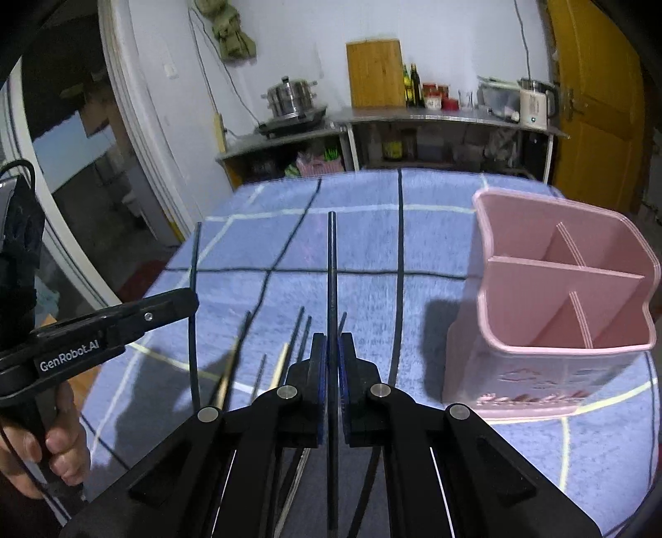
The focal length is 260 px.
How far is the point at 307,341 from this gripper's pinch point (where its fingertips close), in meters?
0.122

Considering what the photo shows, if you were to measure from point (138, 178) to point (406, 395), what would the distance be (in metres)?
2.037

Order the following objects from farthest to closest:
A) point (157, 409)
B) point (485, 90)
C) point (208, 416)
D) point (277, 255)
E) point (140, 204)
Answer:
point (140, 204) > point (485, 90) > point (277, 255) > point (157, 409) > point (208, 416)

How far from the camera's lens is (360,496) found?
0.134 meters

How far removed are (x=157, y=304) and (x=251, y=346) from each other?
15.0 centimetres

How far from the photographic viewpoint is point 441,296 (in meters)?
0.245

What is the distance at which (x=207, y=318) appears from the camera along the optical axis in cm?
29.4

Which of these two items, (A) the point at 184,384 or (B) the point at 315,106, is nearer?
(A) the point at 184,384

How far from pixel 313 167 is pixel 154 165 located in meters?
0.801

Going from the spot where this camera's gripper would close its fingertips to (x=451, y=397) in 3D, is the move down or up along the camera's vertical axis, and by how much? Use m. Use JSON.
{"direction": "down", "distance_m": 0.054}

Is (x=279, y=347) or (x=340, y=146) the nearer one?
(x=279, y=347)

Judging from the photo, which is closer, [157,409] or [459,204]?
[157,409]

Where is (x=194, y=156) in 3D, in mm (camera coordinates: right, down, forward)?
(-682, -620, 1055)

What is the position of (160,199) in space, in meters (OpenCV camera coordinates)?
(-0.910, -0.426, 1.111)

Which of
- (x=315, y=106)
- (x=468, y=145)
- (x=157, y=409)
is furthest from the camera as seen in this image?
(x=315, y=106)

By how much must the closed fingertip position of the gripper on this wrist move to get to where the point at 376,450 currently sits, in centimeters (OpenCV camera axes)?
(3.5, 9.3, 2.9)

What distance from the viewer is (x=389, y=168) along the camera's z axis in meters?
1.368

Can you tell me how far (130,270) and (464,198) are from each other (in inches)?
101.98

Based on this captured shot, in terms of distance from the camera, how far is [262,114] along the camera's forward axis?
54.35 inches

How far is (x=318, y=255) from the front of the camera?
1.103ft

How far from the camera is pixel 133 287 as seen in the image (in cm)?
165.9

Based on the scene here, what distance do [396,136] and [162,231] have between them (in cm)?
181.6

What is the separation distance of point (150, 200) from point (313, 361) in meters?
1.987

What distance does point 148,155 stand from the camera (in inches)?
35.23

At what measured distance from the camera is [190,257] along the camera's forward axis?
16.05 inches

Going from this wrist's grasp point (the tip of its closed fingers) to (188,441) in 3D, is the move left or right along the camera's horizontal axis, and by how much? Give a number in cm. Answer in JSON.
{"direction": "left", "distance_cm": 4.1}

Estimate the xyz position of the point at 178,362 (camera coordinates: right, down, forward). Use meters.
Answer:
(-0.178, 0.099, 0.253)
